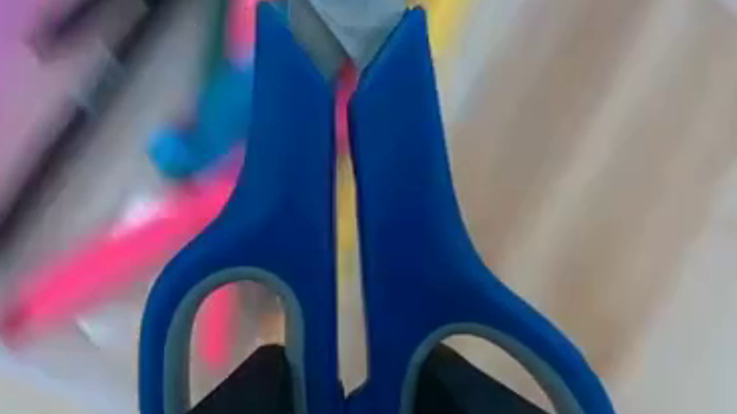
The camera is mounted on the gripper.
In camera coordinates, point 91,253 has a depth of seven inches.
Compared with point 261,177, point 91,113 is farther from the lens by four inches.
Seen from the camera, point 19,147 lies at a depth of eight inches.
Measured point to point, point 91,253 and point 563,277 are six inches apart.
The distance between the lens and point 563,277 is eight inches.
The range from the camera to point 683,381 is eight inches.
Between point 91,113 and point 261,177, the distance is five inches.
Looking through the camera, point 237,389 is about three inches away.
